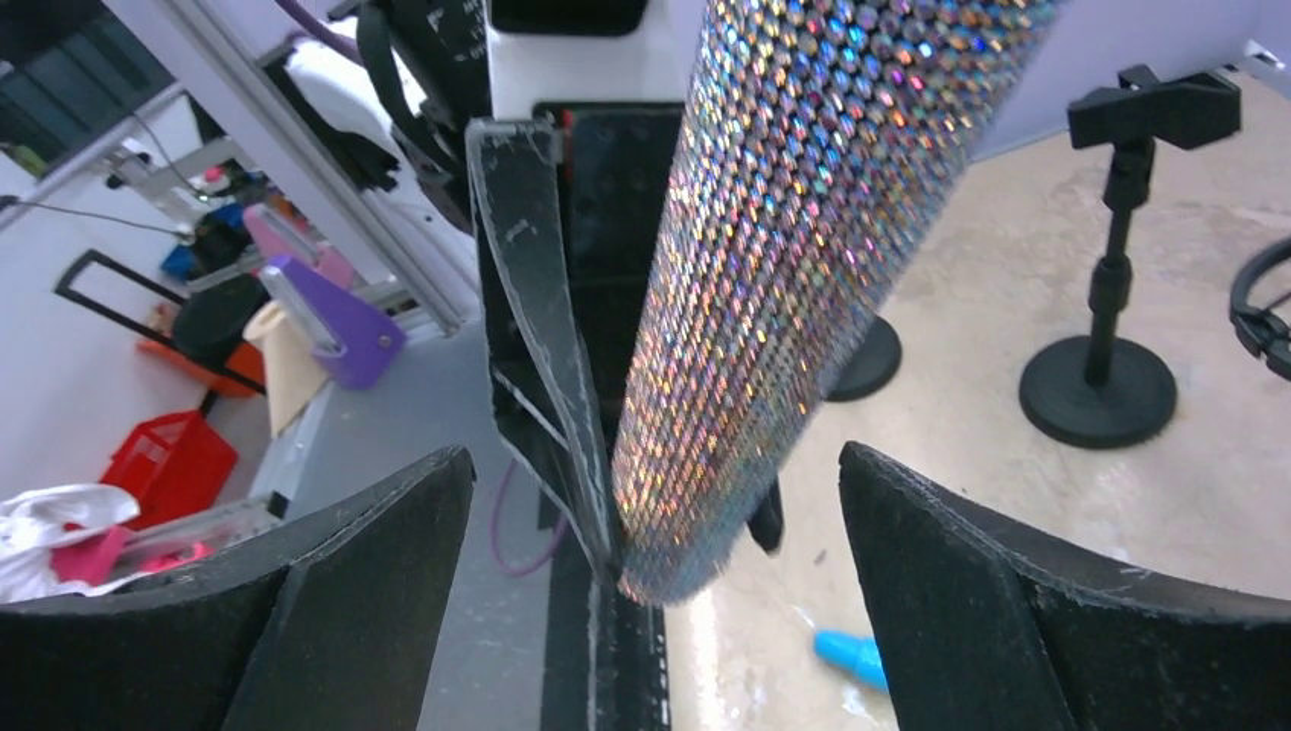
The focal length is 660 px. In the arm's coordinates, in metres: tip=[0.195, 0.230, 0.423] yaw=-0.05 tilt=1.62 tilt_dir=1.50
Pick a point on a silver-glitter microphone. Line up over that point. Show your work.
Silver-glitter microphone: at (848, 90)
Going straight down, the gripper lands at: (650, 493)
Error right in the picture ≈ 0.056 m
Error up in the picture ≈ -0.015 m (measured in the arm's xy plane; from this camera angle, the point appears above the landing spot)
Picture right, in the arm's axes = (cos(yaw), sin(yaw)) = (cos(-0.05), sin(-0.05)) = (0.999, -0.050)
Picture up, in the arm's axes = (-sin(yaw), cos(yaw)) = (0.050, 0.999)
Move = error right × picture right + error up × picture up = 0.056 × (0.999, -0.050) + (-0.015) × (0.050, 0.999) = (0.055, -0.018) m
New position = tip + move = (0.195, 0.230) + (0.055, -0.018) = (0.250, 0.212) m
Length of the move = √(0.055² + (-0.018)²) = 0.058 m
Lined up before the move (within 0.02 m)? 0.058 ≥ 0.02, so no
